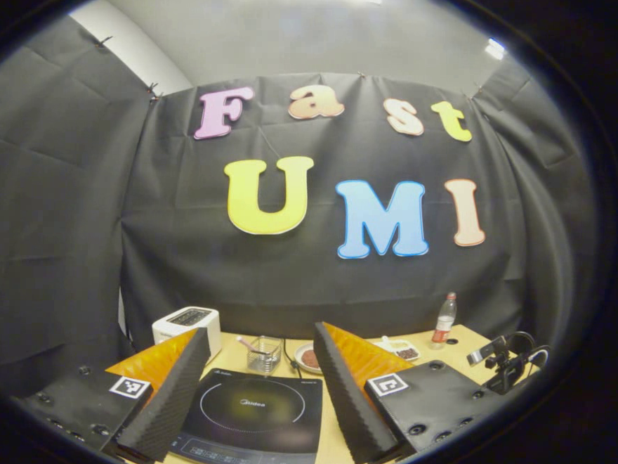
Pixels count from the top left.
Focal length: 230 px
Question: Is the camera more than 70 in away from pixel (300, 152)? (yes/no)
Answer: No

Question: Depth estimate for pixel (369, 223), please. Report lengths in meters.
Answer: 0.842 m

